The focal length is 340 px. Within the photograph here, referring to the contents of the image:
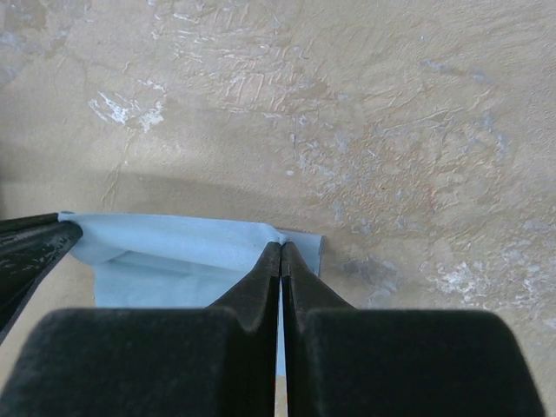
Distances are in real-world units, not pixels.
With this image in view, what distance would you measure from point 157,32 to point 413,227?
0.504 ft

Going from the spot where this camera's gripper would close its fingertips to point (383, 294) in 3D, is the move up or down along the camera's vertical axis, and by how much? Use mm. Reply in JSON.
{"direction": "down", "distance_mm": 23}

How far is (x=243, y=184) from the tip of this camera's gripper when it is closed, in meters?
0.041

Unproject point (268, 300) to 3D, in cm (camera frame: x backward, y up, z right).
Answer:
(-8.5, -2.2, -0.4)

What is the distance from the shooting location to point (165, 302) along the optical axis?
7.66 inches

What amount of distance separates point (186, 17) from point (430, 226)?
0.149m

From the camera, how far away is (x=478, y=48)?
13.3 centimetres

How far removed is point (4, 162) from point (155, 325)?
0.239 meters

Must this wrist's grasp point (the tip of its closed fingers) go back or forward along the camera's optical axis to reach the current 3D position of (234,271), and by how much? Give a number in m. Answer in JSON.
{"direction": "forward", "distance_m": 0.027}

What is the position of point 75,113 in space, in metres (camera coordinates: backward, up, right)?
(-0.187, 0.055, -0.116)

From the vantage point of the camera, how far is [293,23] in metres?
0.149

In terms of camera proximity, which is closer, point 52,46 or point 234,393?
point 234,393

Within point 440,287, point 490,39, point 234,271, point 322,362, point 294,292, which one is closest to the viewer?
point 322,362

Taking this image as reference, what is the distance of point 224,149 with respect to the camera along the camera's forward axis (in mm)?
169

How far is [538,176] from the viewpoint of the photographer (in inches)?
5.37

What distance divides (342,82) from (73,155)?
0.506ft

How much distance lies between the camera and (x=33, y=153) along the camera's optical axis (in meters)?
0.200

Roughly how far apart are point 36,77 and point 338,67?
0.552ft

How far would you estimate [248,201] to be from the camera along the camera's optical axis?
0.171 metres

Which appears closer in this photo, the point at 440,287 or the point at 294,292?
the point at 294,292

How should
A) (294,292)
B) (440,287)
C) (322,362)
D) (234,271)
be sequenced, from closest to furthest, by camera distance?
(322,362) → (294,292) → (440,287) → (234,271)

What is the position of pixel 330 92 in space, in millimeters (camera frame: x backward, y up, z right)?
(-151, 53, 21)

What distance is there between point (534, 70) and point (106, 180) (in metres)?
0.209

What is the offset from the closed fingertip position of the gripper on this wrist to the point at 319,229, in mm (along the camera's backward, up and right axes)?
(-15, 8, 18)

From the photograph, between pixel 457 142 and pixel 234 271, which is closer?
pixel 457 142

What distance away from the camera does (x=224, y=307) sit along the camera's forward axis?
8.1 cm

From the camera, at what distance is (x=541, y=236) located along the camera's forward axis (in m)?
0.141
